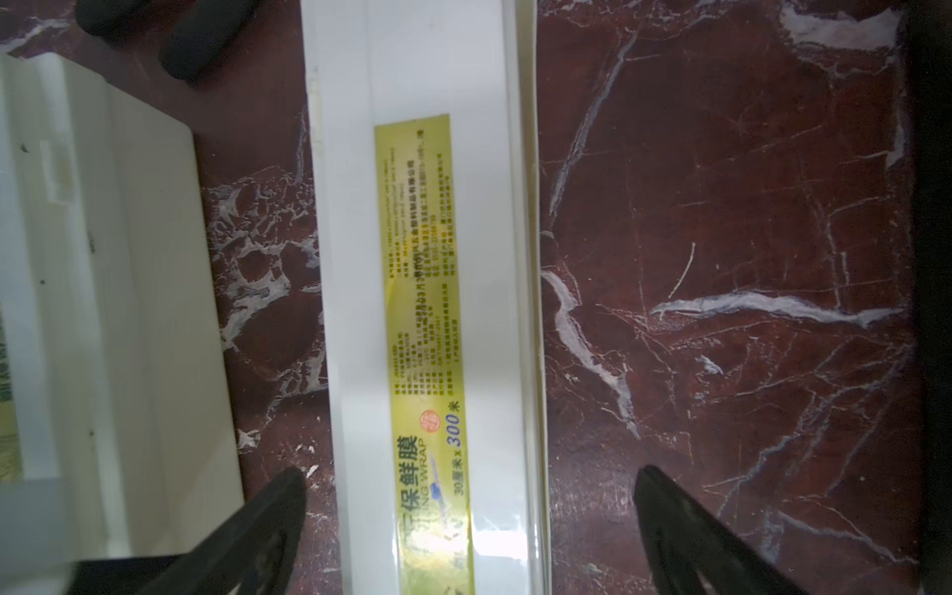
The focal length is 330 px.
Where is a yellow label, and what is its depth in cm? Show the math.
Pixel: (414, 159)
Edges: (389, 358), (460, 354)
Span in the image = √((460 − 389)² + (358 − 354)²) = 71 px
Real span ≈ 2.8 cm
Depth = focal length × real span ÷ span in the image = 330 × 2.8 ÷ 71 = 13.0 cm
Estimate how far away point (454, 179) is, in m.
0.12
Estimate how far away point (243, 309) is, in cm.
24.6
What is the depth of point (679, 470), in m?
0.21
